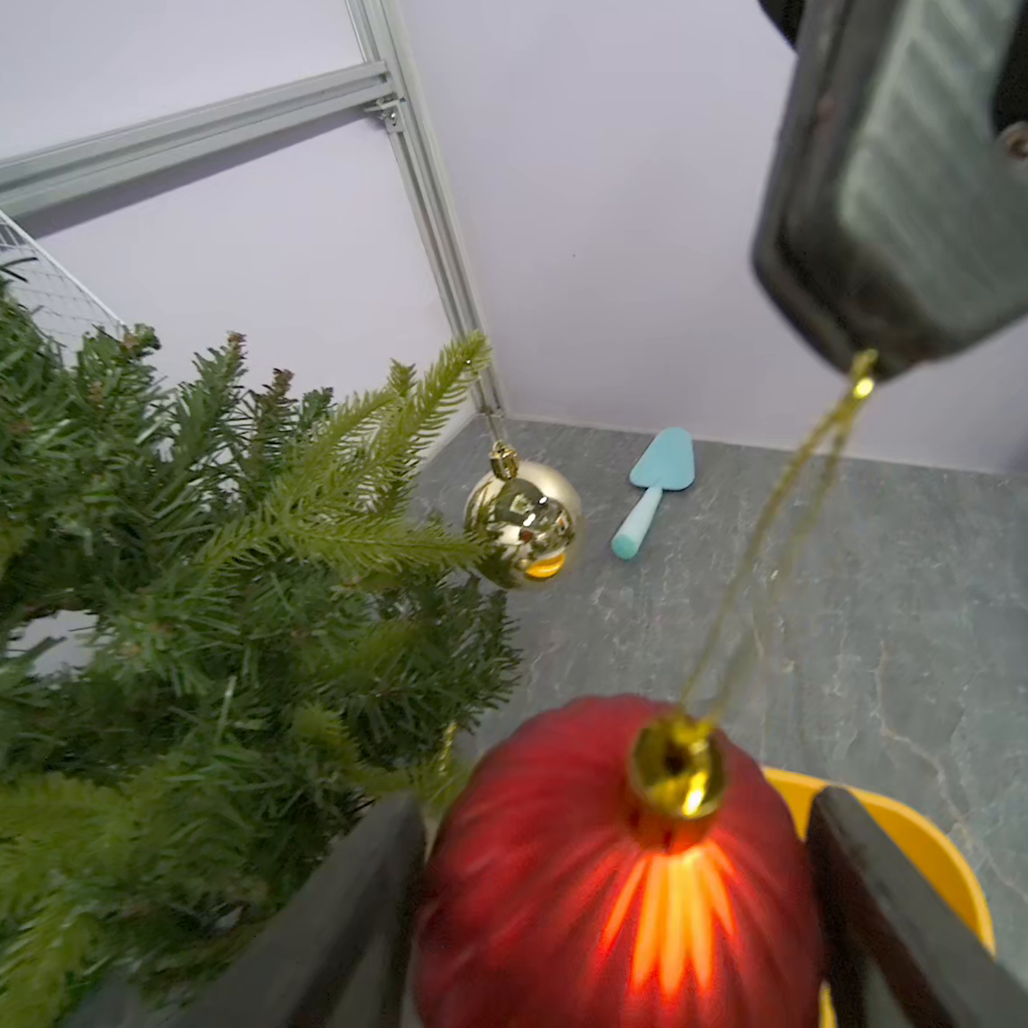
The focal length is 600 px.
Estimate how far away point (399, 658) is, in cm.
26.9
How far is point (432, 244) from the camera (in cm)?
78.6
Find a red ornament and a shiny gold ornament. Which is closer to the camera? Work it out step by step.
Red ornament: at (604, 914), depth ~ 7.3 cm
Shiny gold ornament: at (520, 509), depth ~ 27.4 cm
Comparison: 7.3 < 27.4
Answer: red ornament
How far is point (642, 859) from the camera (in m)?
0.07
